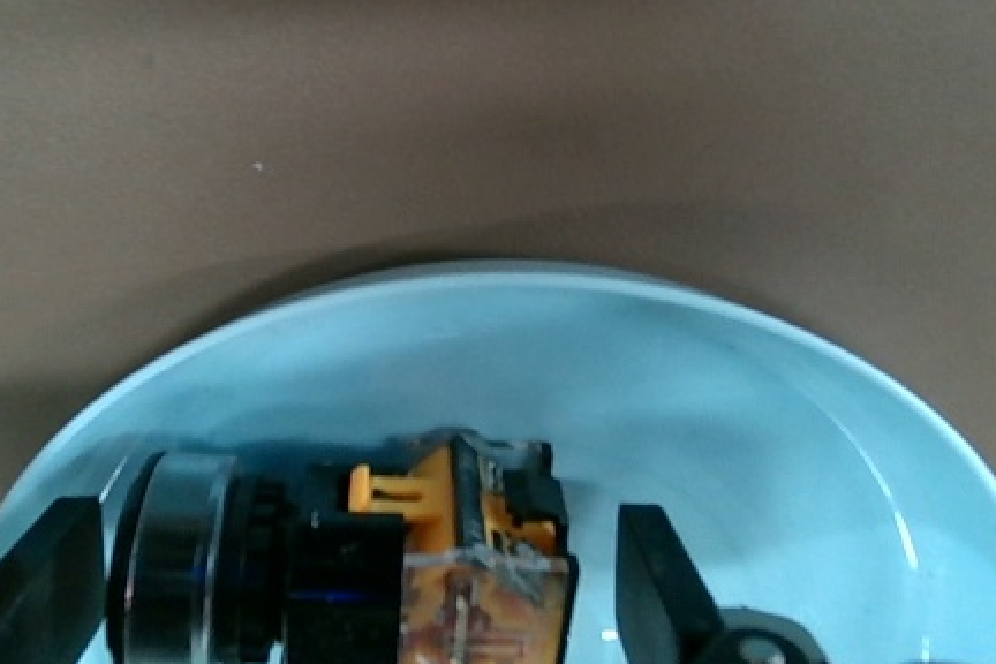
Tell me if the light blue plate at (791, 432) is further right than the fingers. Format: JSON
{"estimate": true}

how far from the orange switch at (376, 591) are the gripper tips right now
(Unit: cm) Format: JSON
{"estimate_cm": 3.6}

